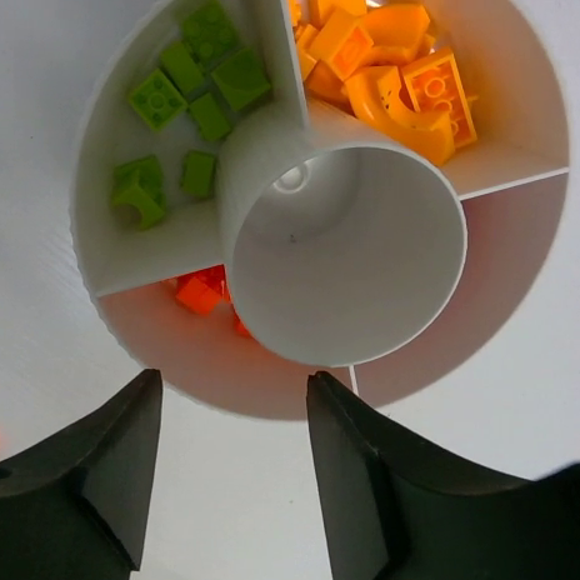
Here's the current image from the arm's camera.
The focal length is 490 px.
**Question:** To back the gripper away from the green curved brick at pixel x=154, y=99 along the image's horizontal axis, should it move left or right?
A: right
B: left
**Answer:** A

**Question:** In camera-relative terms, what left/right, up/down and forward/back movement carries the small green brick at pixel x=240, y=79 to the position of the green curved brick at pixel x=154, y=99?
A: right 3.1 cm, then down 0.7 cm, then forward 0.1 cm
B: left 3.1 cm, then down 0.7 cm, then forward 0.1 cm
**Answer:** B

